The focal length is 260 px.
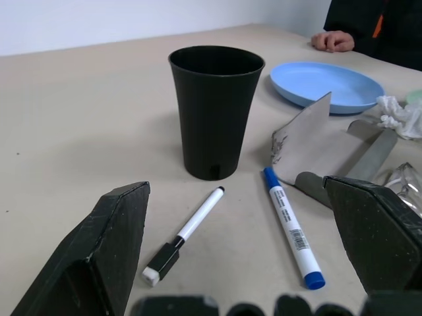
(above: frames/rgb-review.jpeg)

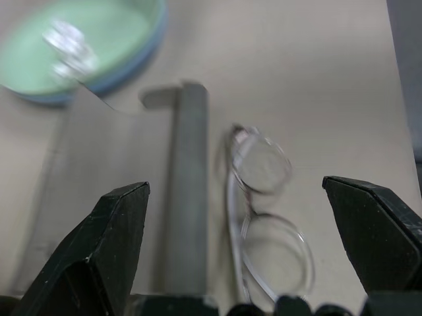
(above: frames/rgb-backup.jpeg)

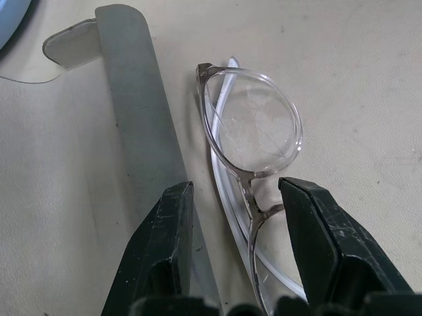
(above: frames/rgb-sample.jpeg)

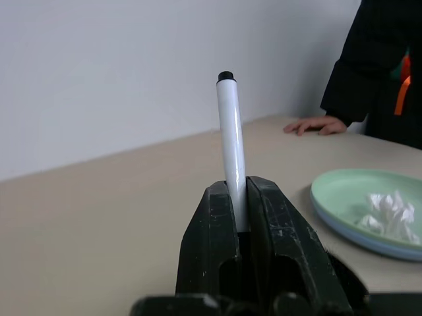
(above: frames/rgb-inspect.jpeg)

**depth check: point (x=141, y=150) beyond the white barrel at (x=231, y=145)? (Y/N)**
Y.

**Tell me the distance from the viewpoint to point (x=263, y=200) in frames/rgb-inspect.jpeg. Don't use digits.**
Three inches.

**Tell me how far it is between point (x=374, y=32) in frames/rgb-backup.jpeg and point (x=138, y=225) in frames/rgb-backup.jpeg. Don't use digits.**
Ten inches.

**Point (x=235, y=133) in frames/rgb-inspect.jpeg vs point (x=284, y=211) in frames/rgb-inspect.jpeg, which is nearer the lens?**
Point (x=284, y=211) in frames/rgb-inspect.jpeg.

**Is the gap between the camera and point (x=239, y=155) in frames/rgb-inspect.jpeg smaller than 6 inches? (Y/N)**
Y.

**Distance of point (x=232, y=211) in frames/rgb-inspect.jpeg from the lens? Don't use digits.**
Three inches.

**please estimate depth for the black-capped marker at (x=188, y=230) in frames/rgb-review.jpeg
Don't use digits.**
Nine inches.

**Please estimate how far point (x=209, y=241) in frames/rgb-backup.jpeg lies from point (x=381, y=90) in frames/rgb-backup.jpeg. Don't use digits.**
Seven inches.

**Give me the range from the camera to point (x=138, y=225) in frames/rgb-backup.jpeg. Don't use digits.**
Four inches.

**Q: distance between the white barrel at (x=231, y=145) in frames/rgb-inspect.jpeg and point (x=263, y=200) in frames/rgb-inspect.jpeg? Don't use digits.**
One inch.

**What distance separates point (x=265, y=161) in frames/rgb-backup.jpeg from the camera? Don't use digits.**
Eight inches.

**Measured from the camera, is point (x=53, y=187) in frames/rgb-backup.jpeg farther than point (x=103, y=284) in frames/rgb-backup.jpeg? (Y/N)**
Y.

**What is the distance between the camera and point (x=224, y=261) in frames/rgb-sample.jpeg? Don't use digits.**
Five inches.

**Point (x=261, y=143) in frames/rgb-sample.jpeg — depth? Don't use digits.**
Five inches.

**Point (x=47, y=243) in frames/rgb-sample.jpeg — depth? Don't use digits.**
Five inches.

